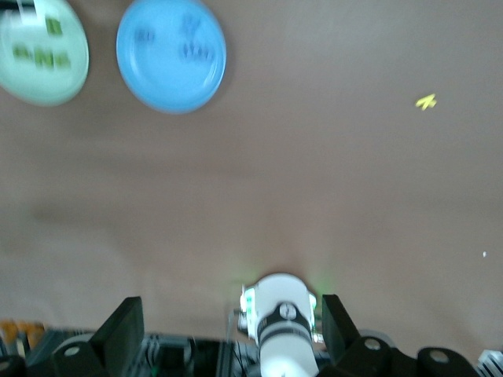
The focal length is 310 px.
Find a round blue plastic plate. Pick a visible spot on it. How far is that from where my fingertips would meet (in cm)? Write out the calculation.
Where the fingertips would meet: at (233, 300), depth ≈ 16.4 cm
Round blue plastic plate: at (171, 54), depth ≈ 56.7 cm
Ahead = object depth − fingertip depth = 56.7 − 16.4 = 40.3 cm
Right of the fingertips ≈ -14.2 cm
Down from the fingertips ≈ -31.3 cm
Total distance = √(ahead² + right² + down²) = √(40.3² + (-14.2)² + (-31.3)²) = 53.0 cm
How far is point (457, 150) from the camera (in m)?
0.64
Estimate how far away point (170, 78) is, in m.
0.58
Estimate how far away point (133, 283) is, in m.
0.79
